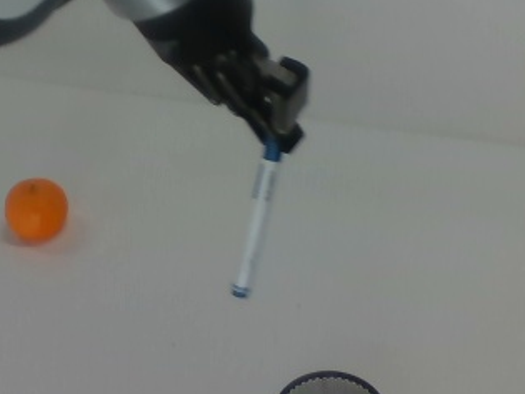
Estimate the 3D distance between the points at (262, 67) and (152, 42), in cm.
7.4
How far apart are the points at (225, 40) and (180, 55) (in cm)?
3.1
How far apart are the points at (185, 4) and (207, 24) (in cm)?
1.9
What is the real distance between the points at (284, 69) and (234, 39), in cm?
4.0
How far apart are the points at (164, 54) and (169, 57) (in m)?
0.004
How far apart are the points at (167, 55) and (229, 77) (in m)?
0.049
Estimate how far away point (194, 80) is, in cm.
74.9
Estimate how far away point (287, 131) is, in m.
0.732
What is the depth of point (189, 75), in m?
0.747
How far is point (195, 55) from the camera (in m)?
0.652
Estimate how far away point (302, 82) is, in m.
0.669
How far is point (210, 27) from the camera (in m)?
0.638
